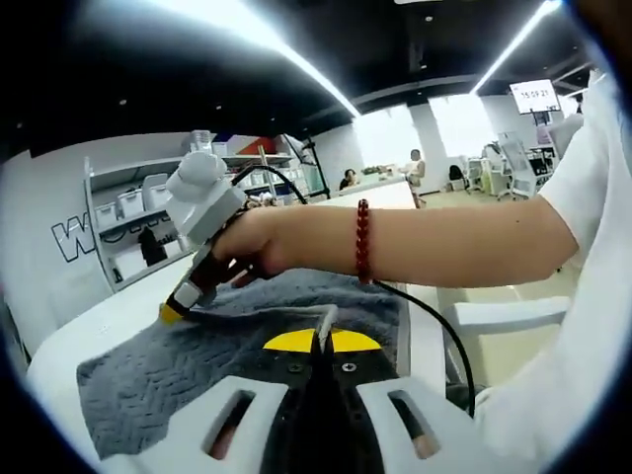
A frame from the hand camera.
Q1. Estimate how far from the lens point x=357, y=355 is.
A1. 8.2 centimetres

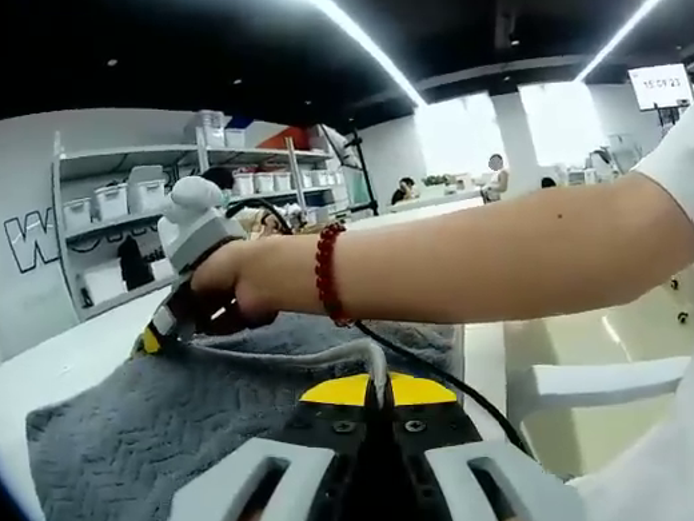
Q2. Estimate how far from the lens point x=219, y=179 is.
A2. 167.1 centimetres

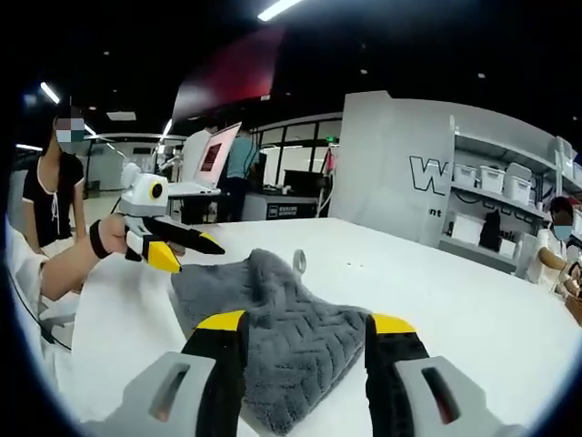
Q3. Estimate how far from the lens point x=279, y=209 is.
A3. 242.0 centimetres

